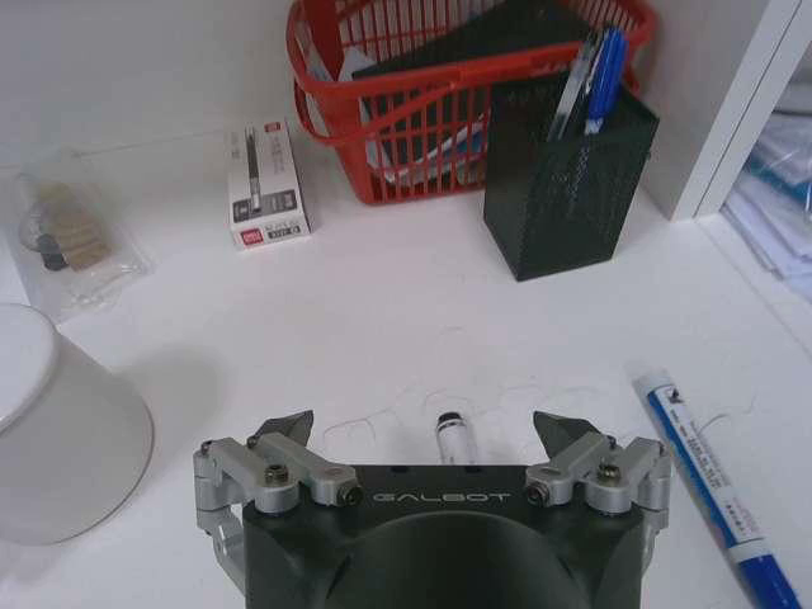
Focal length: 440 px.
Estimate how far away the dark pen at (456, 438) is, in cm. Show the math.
Physical size ≈ 2.0 cm
Opposite edges: (438, 443), (473, 435)
Size in pixels = √((473 − 438)² + (443 − 435)²) = 36 px
Depth = focal length × physical size ÷ size in pixels = 440 × 2.0 ÷ 36 = 24.4 cm
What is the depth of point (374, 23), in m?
0.392
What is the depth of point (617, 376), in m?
0.259
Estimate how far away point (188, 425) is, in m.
0.272
